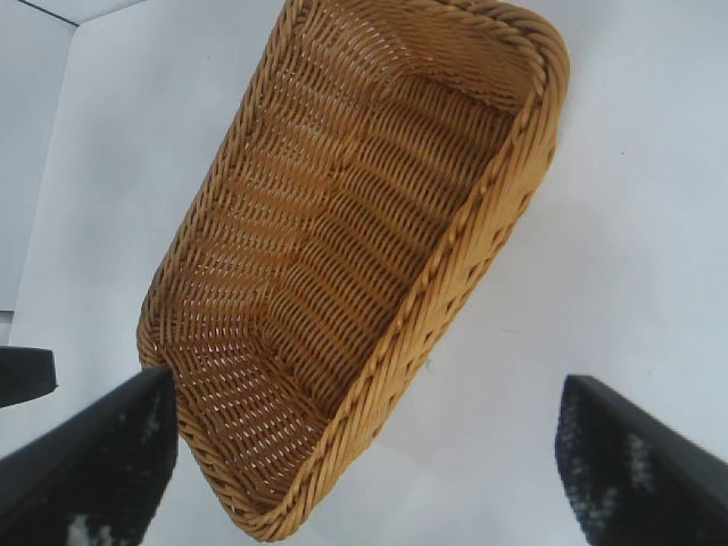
Estimate depth: the surface at column 638, row 294. No need to be exact.
=> 278 mm.
How far away from the viewer does the surface at column 327, row 160 sit? No need to be exact.
=> 397 mm.
How far does the camera sit from the surface at column 160, row 196? No need to be exact.
=> 531 mm.
What depth would a depth sensor at the camera report for the surface at column 477, row 79? No need to be exact.
=> 322 mm.
